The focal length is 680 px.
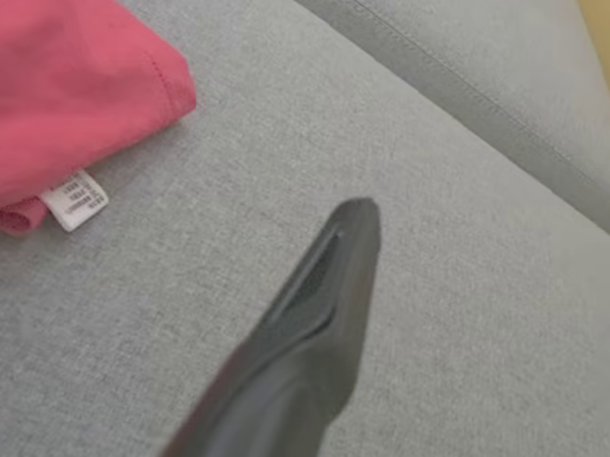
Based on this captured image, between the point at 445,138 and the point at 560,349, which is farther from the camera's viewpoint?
the point at 445,138

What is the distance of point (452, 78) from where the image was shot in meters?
0.62

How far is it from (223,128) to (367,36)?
0.33m

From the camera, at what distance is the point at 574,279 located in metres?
0.41

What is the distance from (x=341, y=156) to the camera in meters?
0.35

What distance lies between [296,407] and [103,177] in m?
0.20

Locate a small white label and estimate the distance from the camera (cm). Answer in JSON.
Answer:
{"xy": [75, 199], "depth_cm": 24.8}

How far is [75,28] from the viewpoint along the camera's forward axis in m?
0.24

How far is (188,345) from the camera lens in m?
0.24

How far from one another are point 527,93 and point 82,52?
518 mm

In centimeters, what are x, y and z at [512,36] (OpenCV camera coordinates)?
(21.4, -20.4, 68.8)

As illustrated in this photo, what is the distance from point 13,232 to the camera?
229 mm

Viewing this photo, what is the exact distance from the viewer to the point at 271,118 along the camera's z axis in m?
0.34

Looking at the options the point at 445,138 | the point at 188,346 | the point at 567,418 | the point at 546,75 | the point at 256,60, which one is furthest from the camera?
the point at 546,75

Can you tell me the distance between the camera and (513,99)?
2.124ft

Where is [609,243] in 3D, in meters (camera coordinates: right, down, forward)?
(0.233, 0.015, 0.498)

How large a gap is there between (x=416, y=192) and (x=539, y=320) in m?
0.10
